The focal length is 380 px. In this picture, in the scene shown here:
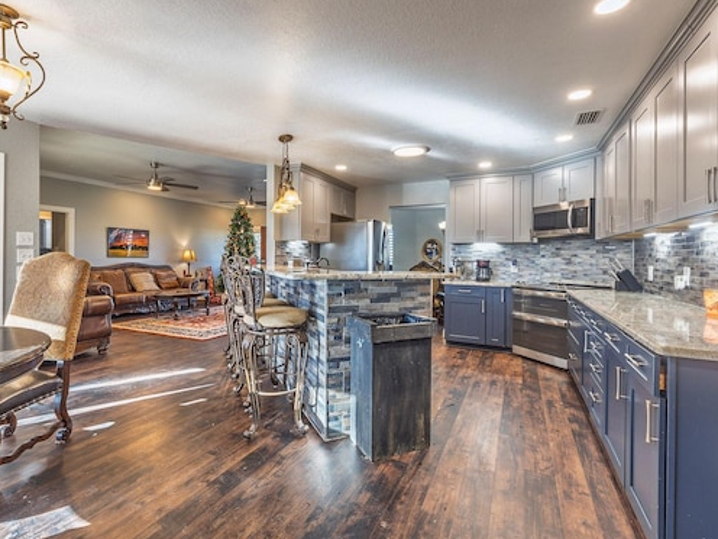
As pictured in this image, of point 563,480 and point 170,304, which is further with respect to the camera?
point 170,304

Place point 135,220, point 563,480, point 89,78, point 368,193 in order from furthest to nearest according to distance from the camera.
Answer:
point 135,220 → point 368,193 → point 89,78 → point 563,480

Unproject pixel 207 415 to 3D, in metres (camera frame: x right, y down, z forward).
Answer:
(-1.10, 1.04, 2.73)

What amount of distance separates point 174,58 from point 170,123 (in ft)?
4.37

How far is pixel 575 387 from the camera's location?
11.7 ft

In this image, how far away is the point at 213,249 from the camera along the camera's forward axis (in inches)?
387

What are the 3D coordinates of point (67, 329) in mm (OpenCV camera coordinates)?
(-1799, 366, 2242)

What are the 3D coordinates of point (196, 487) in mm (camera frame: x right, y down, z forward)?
(-819, 1082, 1898)

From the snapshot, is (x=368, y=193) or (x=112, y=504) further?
(x=368, y=193)

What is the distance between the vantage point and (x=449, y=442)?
8.15 feet

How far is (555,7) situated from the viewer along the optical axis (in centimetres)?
187

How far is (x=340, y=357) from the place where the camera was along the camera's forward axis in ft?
8.33

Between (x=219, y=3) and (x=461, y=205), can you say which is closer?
(x=219, y=3)

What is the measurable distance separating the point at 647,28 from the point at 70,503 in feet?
12.2

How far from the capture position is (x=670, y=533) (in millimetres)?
1468

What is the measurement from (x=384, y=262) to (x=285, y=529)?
15.0ft

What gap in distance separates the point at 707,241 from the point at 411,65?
2135 millimetres

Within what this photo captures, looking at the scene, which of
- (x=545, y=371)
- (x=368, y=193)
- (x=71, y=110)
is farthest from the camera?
(x=368, y=193)

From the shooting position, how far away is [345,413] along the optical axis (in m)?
2.54

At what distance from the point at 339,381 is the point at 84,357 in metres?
3.37

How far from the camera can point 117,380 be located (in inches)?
134

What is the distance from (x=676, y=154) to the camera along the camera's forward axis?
221 cm

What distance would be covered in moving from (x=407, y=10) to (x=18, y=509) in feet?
9.75
